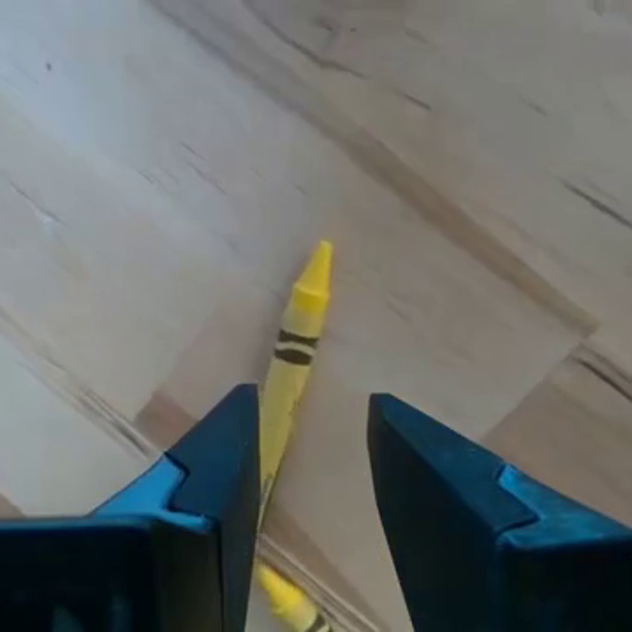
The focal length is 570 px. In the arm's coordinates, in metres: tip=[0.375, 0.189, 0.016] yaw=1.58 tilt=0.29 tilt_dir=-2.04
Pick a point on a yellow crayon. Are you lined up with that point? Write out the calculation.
Yellow crayon: at (303, 324)
Where the gripper would land: (344, 375)
Error right in the picture ≈ -0.009 m
Error up in the picture ≈ 0.012 m
Picture right, in the arm's axes = (cos(yaw), sin(yaw)) = (cos(1.58), sin(1.58)) = (-0.009, 1.000)
Picture up, in the arm's axes = (-sin(yaw), cos(yaw)) = (-1.000, -0.009)
Move = error right × picture right + error up × picture up = -0.009 × (-0.009, 1.000) + 0.012 × (-1.000, -0.009) = (-0.012, -0.009) m
New position = tip + move = (0.375, 0.189) + (-0.012, -0.009) = (0.363, 0.180) m
Length of the move = √((-0.012)² + (-0.009)²) = 0.015 m
Lined up (within 0.02 m)? 0.015 < 0.02, so yes
